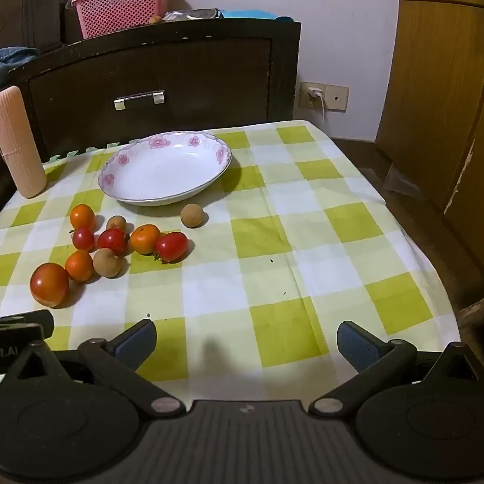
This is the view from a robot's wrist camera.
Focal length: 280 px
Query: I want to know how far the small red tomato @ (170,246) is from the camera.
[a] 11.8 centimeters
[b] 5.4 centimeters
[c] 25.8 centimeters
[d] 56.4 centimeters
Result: c
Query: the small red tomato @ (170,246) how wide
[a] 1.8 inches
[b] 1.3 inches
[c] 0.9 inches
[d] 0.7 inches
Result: b
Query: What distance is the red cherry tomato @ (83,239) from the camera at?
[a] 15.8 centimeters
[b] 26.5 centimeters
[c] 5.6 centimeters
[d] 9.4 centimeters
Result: b
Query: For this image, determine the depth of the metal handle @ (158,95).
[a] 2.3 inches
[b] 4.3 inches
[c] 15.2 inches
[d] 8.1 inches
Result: c
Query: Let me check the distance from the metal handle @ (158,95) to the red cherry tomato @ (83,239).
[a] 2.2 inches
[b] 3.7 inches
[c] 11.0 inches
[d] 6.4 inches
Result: c
